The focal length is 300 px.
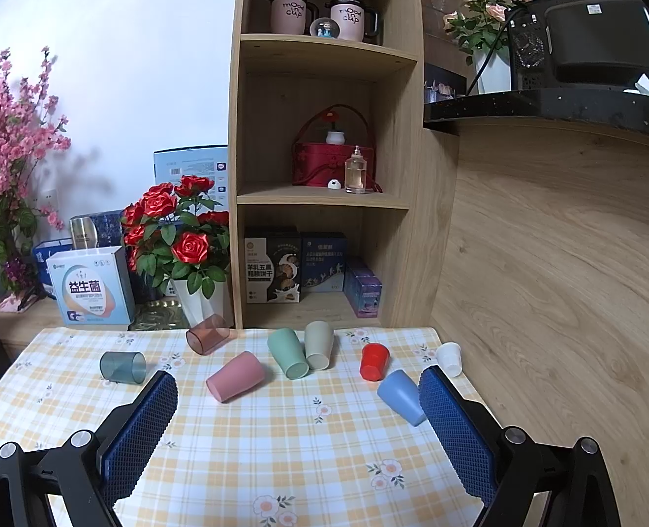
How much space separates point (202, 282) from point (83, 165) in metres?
0.775

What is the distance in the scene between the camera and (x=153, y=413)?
79 mm

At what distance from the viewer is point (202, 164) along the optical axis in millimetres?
856

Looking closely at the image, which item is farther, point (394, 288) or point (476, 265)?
point (394, 288)

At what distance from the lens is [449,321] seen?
2.470 ft

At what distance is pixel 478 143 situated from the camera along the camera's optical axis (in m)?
0.609

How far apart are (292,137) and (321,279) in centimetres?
49.0

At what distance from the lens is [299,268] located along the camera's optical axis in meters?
0.958

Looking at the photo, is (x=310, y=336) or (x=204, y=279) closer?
(x=204, y=279)

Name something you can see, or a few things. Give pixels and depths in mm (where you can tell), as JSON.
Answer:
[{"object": "wooden wall", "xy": [571, 284]}, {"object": "clear brown cup", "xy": [207, 341]}, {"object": "small white cup", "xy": [450, 358], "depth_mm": 645}, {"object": "red cup", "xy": [374, 361], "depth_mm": 626}, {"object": "pink cup", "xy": [234, 383], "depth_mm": 530}, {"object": "green cup", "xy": [289, 360], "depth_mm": 605}]

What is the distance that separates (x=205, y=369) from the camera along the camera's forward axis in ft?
2.005

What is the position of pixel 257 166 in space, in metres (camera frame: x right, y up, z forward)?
(-0.209, 0.315, 0.924)

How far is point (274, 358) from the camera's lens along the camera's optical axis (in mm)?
647

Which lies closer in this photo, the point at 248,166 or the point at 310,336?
the point at 310,336

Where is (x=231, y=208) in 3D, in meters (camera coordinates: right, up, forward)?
(-0.201, 0.123, 0.641)

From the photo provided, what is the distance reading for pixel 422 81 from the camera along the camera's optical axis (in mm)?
612

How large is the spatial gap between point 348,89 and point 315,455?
39.80 inches

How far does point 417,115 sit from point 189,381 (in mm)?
801
